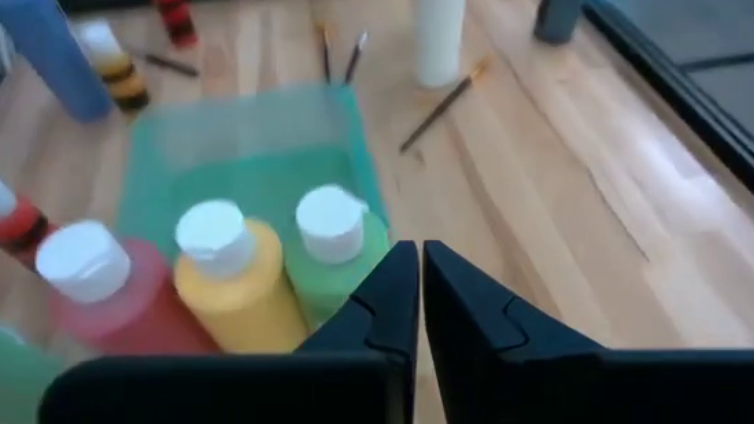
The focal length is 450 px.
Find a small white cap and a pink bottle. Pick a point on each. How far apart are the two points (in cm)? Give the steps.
Small white cap: pixel (81, 260), depth: about 17.3 cm
Pink bottle: pixel (118, 308), depth: about 18.6 cm
Difference in the image plane: about 2.3 cm
Depth difference = 18.6 - 17.3 = 1.3 cm
Total distance = sqrt(difference in the image plane^2 + depth difference^2) = sqrt(2.3^2 + 1.3^2) = 2.6 cm
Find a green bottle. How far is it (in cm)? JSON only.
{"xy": [337, 247], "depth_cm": 19.0}
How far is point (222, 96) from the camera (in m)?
0.498
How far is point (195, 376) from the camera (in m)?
0.034
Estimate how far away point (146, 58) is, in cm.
54.8
